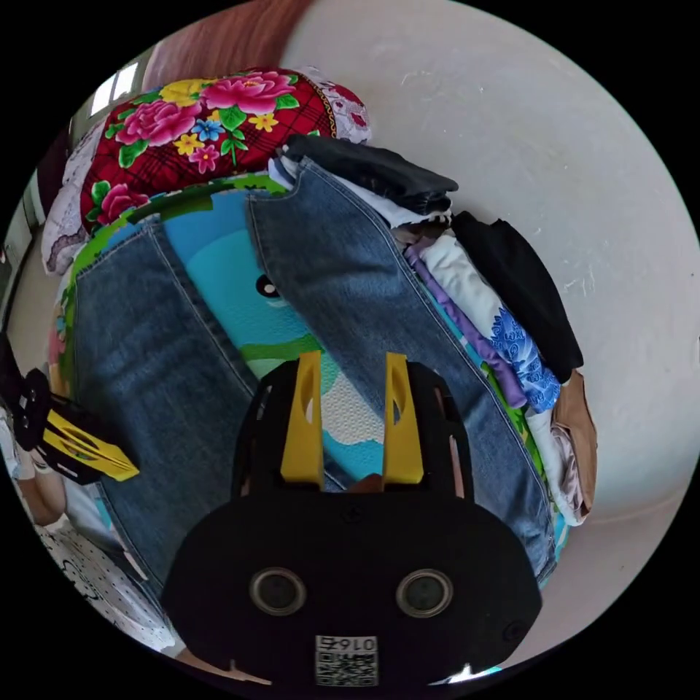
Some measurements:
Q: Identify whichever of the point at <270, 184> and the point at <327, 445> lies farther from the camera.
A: The point at <270, 184>
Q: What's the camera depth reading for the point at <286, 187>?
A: 35.7 centimetres
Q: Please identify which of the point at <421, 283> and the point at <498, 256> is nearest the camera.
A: The point at <498, 256>
